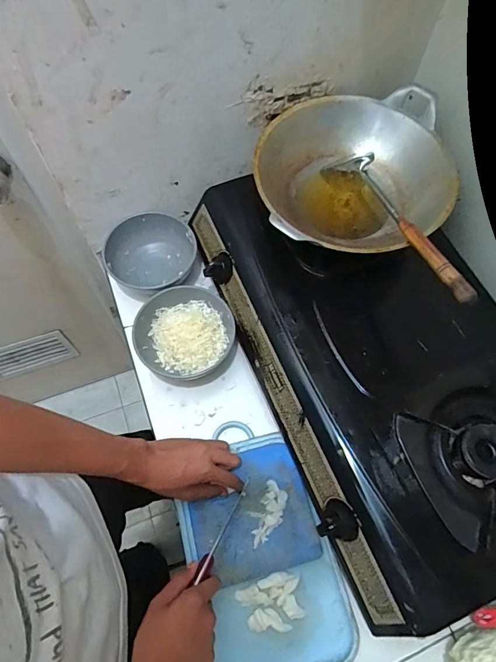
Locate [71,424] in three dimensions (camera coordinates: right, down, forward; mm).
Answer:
(-189, 100, 433)

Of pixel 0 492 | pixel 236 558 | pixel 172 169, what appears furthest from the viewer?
pixel 172 169

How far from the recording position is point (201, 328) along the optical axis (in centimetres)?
65.0

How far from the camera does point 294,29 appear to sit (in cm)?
54.4

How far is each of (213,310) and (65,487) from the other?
13.50 inches

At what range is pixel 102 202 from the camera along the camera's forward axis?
68.6 cm

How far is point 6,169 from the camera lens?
65.2 cm

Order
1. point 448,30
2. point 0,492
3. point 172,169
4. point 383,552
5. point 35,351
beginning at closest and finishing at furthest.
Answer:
point 0,492 < point 383,552 < point 172,169 < point 35,351 < point 448,30

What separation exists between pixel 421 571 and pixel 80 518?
405 mm

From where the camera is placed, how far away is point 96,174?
2.048 feet

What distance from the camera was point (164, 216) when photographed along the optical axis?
74.1 centimetres

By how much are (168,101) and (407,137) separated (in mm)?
373

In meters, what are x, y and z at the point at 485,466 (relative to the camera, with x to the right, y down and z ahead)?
(0.311, 0.177, 0.530)

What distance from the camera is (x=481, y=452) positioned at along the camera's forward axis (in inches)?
21.33

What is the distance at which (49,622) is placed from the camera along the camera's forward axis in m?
0.348

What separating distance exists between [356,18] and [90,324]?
3.043ft

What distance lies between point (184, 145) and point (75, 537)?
56.2cm

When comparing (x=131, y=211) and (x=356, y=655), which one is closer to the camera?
(x=356, y=655)

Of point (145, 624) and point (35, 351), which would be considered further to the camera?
point (35, 351)

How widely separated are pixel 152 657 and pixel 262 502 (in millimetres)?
225

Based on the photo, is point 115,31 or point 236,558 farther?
point 236,558

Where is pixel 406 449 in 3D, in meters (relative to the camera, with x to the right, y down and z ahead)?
(0.207, 0.155, 0.529)

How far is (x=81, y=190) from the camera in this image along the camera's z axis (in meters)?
0.643
